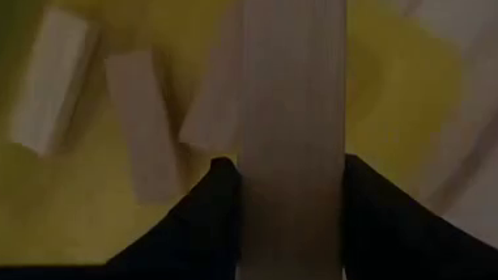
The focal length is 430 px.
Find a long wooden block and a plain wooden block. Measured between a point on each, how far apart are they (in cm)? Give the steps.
Long wooden block: pixel (292, 157), depth ≈ 9.4 cm
Plain wooden block: pixel (62, 52), depth ≈ 20.4 cm
Gap in the image plane ≈ 10.9 cm
Depth gap = 20.4 - 9.4 = 11.0 cm
Straight-line distance = √(gap in the image plane² + depth gap²) = √(10.9² + 11.0²) = 15.5 cm
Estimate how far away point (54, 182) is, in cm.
23.2
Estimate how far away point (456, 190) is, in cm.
20.7
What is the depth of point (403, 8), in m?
0.198
